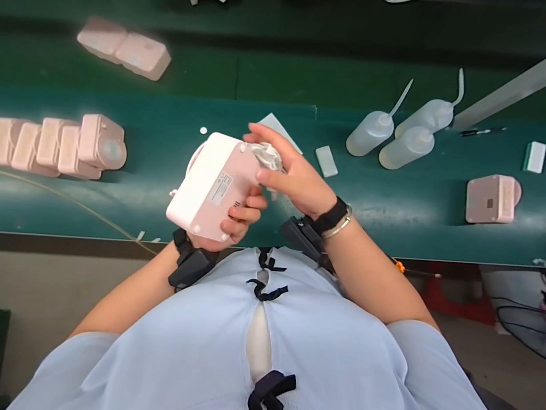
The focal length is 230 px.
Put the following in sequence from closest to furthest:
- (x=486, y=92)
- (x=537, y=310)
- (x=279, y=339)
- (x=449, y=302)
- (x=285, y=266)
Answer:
(x=279, y=339) → (x=285, y=266) → (x=486, y=92) → (x=537, y=310) → (x=449, y=302)

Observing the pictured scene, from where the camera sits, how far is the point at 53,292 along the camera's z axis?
1.481 m

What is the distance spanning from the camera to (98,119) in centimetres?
59.6

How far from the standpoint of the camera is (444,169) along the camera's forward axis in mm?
684

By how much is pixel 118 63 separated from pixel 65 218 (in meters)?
0.481

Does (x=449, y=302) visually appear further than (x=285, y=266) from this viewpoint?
Yes

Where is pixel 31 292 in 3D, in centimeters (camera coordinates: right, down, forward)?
(-147.5, 53.7, 142.3)

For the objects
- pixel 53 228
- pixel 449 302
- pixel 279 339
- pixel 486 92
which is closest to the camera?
pixel 279 339

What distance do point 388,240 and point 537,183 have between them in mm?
495

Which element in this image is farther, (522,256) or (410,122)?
(522,256)

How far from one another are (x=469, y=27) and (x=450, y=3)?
0.299 ft

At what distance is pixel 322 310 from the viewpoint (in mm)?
274

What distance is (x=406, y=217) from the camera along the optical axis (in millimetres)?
678

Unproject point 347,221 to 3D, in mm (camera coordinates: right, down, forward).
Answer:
(107, 23, 334)

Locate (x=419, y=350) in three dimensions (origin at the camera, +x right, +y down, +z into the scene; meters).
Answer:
(0.169, 0.168, 0.269)

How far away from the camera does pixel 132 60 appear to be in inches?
26.20

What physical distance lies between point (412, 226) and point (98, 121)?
0.900m

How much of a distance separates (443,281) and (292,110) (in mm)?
1191

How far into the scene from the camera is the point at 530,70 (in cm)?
50.9

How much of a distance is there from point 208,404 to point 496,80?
862mm

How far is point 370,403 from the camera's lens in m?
0.198

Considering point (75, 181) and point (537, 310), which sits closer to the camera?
point (75, 181)

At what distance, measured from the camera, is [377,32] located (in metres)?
0.821
